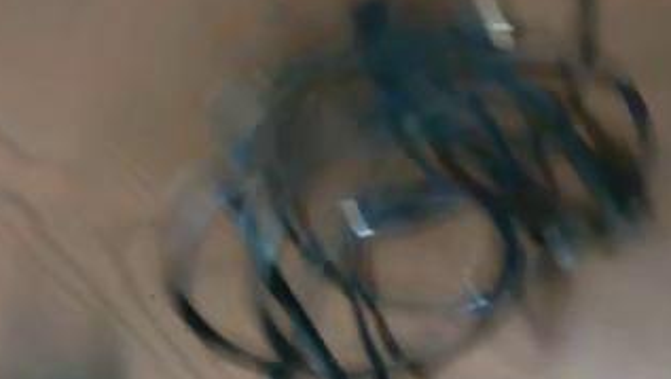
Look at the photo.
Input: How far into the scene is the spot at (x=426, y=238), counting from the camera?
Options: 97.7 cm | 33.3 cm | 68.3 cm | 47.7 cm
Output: 33.3 cm
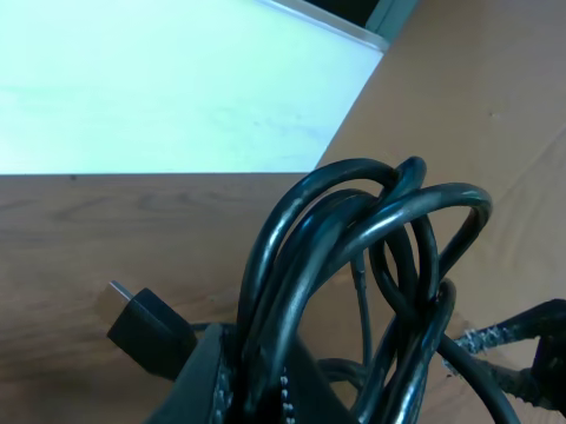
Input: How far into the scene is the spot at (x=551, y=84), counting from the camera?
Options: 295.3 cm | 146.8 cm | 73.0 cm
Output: 73.0 cm
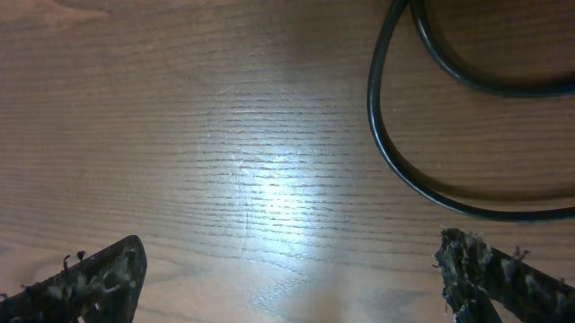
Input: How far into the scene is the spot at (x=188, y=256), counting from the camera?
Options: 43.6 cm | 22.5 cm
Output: 22.5 cm
